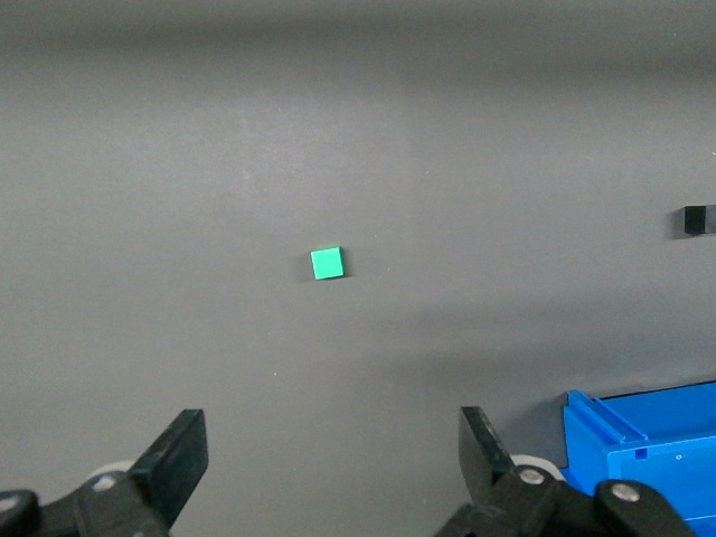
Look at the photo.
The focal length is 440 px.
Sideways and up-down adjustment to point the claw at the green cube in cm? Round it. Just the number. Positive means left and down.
[+3, -4]
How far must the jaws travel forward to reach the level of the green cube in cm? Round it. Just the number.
38
